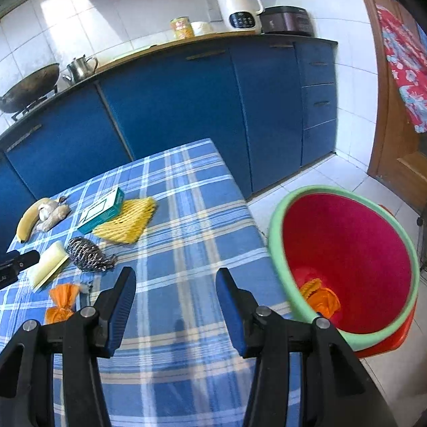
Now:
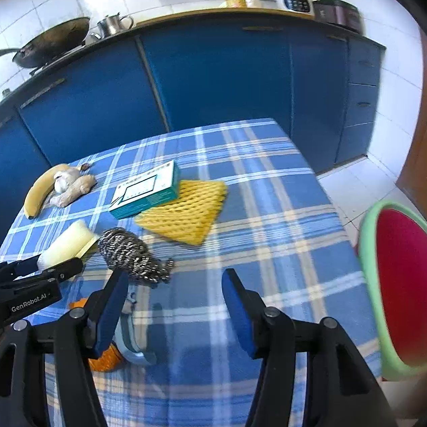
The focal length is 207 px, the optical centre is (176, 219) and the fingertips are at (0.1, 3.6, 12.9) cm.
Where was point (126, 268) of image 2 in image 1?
[82, 261]
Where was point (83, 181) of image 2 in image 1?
[60, 209]
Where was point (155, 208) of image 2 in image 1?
[106, 222]
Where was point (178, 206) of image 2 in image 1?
[121, 219]
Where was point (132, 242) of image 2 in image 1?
[87, 244]
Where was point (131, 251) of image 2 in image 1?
[85, 250]
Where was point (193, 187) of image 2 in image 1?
[131, 204]
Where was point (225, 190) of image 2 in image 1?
[154, 203]
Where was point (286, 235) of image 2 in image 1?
[197, 229]
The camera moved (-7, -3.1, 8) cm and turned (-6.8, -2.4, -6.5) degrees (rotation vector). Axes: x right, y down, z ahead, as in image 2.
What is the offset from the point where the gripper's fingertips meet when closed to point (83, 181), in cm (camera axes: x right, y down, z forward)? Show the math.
Same point in image 1: (60, 209)
Lens distortion: too large to triangulate
Depth ≈ 30.9 cm
Right of the camera ≈ -15.3 cm
Down from the camera ≈ -6.2 cm
From the fingertips = (right, down, depth) − fingertips = (-15.3, -6.2, 30.9) − (0.1, 3.6, 12.9) = (-15.4, -9.8, 18.0) cm
Between the fingers? no
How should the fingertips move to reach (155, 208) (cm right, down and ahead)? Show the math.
Same point in image 1: (106, 222)
Lens distortion: too large to triangulate
Depth ≈ 23.3 cm
Right of the camera = (x − centre x) × depth ÷ focal length = (155 − 176) × 23.3 ÷ 207 = -2.4 cm
Down from the camera = (y − centre y) × depth ÷ focal length = (208 − 219) × 23.3 ÷ 207 = -1.2 cm
From the fingertips = (right, down, depth) − fingertips = (-2.4, -1.2, 23.3) − (0.1, 3.6, 12.9) = (-2.5, -4.8, 10.4) cm
Between the fingers? no
